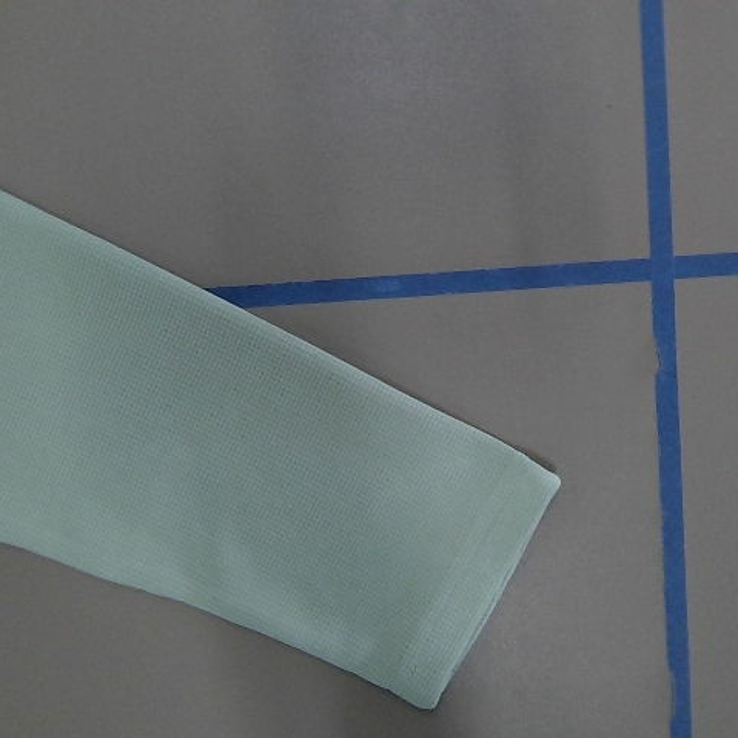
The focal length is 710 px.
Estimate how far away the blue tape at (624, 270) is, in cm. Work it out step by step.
Physical size ≈ 19.0 cm
Edges: (223, 298), (649, 270)
Size in pixels = √((649 - 223)² + (298 - 270)²) = 427 px
Depth = focal length · physical size / size in pixels = 710 · 19.0 / 427 = 31.6 cm
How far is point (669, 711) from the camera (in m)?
0.33
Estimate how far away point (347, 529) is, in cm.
32.5
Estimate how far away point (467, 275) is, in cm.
31.7
